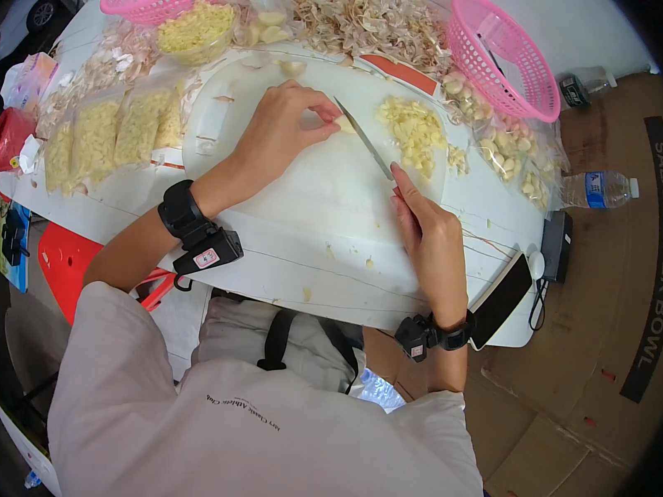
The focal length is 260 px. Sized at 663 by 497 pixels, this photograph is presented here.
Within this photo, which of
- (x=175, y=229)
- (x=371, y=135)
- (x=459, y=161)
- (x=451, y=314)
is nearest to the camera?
(x=175, y=229)

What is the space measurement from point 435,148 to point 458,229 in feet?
0.406

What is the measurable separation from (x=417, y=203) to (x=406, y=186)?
21 mm

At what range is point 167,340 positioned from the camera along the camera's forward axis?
94.8 cm

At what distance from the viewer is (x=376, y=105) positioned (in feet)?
0.899

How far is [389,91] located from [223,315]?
16.32 inches

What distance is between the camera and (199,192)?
201 mm

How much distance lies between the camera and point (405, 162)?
0.286 meters

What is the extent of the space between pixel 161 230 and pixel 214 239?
0.055 metres

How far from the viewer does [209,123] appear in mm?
242

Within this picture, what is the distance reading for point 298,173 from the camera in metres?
0.267

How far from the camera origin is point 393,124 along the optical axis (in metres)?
0.277

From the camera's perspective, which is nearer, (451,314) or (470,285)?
(451,314)

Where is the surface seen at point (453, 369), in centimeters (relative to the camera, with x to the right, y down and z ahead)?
(17.3, 16.8, 29.7)

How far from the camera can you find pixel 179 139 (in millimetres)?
230

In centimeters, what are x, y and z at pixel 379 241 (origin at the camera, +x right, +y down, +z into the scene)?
(5.5, -0.8, 29.3)

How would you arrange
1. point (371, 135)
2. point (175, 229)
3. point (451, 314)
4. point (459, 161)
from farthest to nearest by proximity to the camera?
point (459, 161) > point (371, 135) > point (451, 314) > point (175, 229)

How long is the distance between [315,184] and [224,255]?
12.3 cm

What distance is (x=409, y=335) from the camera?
26.9 centimetres

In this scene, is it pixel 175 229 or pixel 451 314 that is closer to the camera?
pixel 175 229

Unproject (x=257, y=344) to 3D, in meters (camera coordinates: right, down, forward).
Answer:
(-0.107, 0.142, 0.346)

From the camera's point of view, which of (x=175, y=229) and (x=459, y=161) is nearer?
(x=175, y=229)

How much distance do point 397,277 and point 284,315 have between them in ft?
0.565
